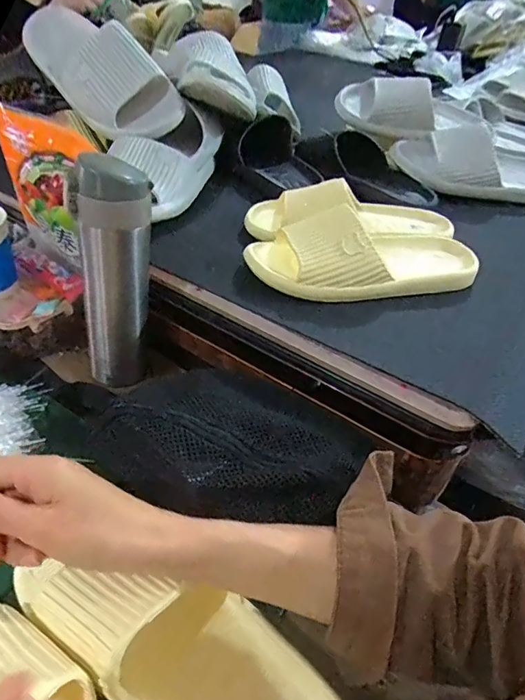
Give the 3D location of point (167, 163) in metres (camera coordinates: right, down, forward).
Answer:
(-0.117, -0.230, 0.570)

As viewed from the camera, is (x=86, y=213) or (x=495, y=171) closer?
(x=86, y=213)

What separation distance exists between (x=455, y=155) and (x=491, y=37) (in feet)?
3.40

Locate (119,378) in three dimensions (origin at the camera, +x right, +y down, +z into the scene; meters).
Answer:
(-0.155, 0.031, 0.492)

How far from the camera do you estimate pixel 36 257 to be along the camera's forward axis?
20.58 inches

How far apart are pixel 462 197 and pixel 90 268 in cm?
55.2

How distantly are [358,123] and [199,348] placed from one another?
1.505 feet

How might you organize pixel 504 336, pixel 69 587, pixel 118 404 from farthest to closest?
pixel 504 336 → pixel 118 404 → pixel 69 587

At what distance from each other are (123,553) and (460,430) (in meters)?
0.27

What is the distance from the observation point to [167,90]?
1.934 ft

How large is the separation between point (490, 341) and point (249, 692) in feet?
3.00

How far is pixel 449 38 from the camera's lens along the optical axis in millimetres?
1446

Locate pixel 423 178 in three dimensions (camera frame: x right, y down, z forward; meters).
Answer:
(0.235, -0.251, 0.683)

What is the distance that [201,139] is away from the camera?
25.01 inches

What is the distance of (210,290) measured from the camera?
18.70 inches

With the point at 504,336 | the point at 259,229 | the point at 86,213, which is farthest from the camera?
the point at 504,336

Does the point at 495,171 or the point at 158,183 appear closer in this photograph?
the point at 158,183

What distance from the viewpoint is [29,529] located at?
0.25m

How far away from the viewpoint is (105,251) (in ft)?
1.36

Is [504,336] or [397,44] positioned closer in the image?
[504,336]

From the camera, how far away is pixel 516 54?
1233 millimetres

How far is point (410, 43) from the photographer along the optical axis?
1.48 metres

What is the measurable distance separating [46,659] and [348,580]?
176 mm
